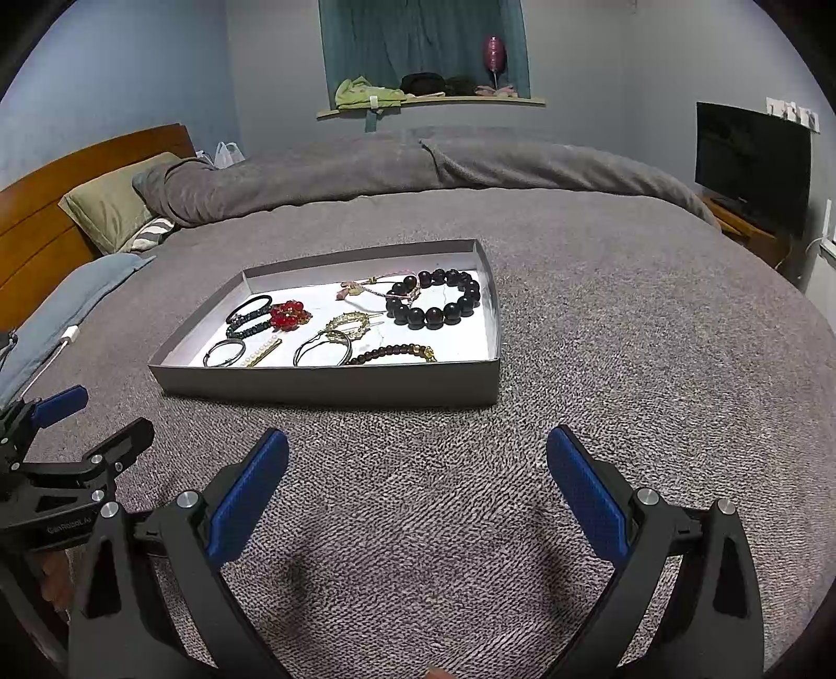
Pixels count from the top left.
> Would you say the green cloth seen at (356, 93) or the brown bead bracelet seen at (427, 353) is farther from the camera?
The green cloth.
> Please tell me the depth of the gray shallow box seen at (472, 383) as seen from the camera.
~17.8 cm.
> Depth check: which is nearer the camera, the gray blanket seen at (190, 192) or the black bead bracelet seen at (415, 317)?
The black bead bracelet.
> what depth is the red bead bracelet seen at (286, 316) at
~28.9 cm.
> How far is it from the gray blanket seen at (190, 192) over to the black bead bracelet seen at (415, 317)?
~109.4 cm.
